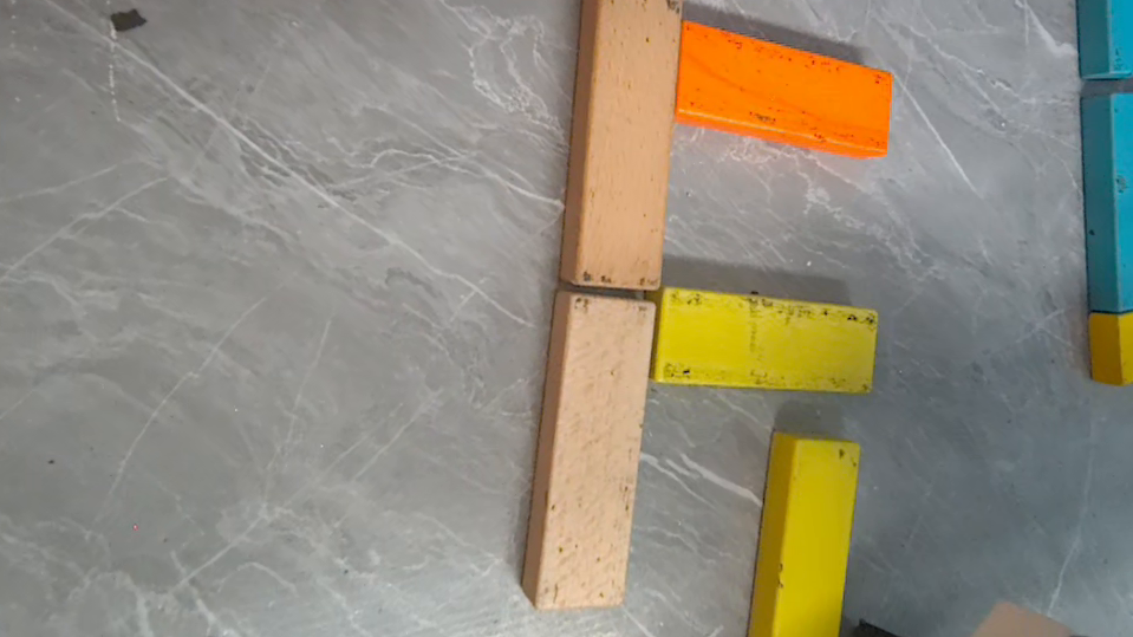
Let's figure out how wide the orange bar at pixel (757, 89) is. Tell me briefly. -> About 0.030 meters across.
